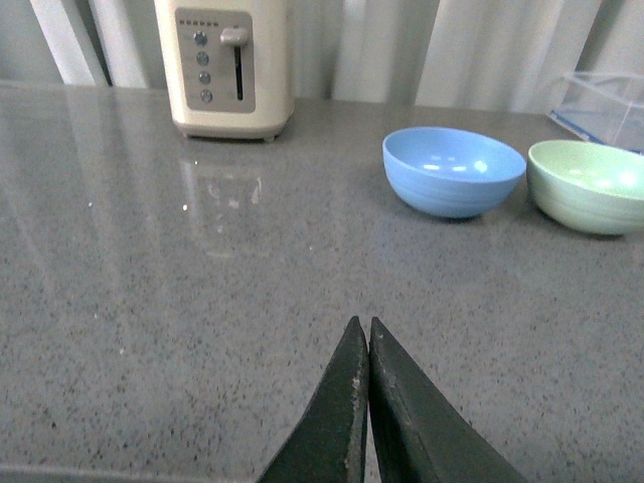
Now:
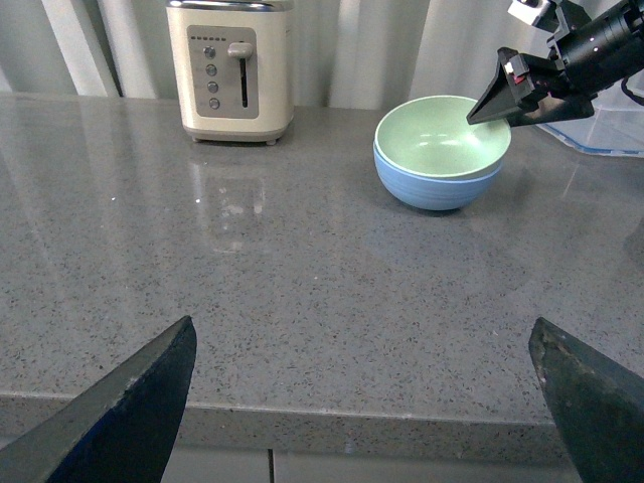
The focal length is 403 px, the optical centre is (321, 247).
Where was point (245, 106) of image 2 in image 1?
[240, 99]
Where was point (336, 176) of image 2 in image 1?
[340, 179]
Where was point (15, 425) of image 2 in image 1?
out of view
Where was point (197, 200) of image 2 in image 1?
[184, 207]
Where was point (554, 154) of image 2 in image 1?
hidden
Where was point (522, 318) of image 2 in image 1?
[558, 359]
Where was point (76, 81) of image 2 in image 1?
[62, 68]
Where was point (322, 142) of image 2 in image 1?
[324, 139]
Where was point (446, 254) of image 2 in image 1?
[465, 275]
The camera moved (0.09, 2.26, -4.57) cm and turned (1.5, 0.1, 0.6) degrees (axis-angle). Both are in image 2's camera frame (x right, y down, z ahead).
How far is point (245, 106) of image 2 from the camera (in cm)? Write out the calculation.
In image 1: (240, 99)
Lens distortion: small
Corrected for the turn = (240, 99) rotated by (-1.5, -0.1, -0.6) degrees = (239, 112)
Disparity in x = 239 - 245 = -6 px, too small to triangulate
Depth ≈ 52.8 cm
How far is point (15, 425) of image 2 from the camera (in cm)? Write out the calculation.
In image 1: out of view, so can't triangulate
Depth ≈ 23.1 cm
